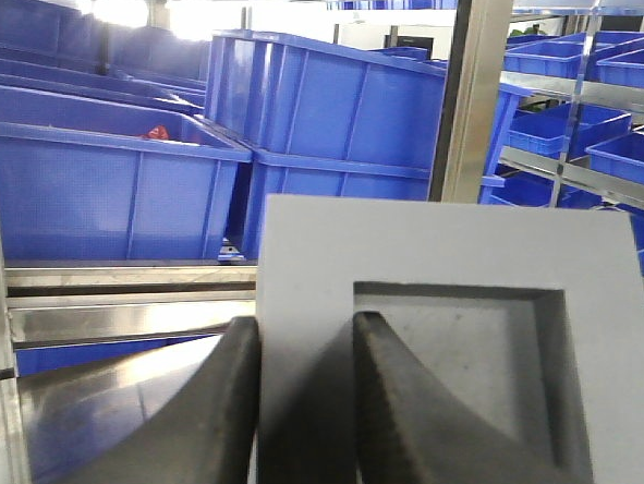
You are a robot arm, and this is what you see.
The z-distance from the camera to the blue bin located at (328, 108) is 76.4 cm.
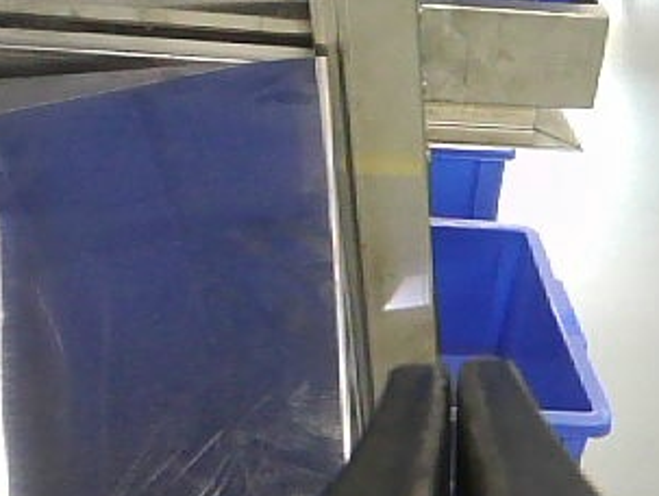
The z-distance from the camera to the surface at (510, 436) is 9.7 cm.
